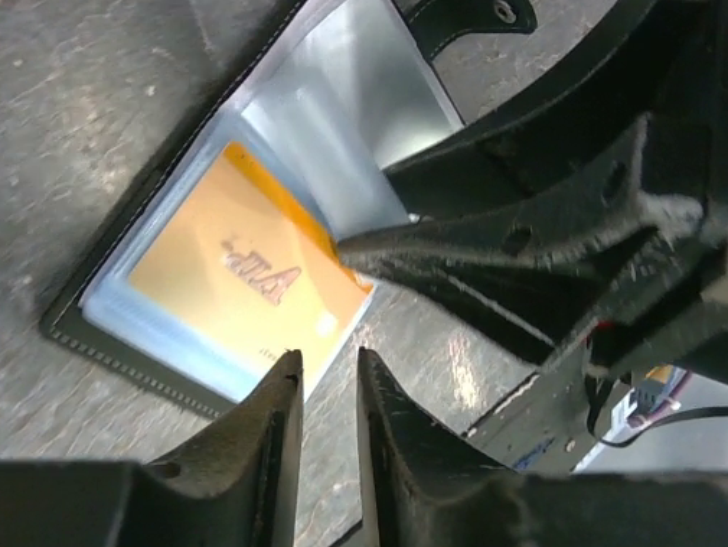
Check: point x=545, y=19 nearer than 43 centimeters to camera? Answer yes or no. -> yes
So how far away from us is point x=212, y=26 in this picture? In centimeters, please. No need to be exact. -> 17 centimeters
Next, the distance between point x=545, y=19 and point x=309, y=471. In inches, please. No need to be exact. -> 9 inches
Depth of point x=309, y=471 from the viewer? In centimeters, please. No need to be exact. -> 24 centimeters
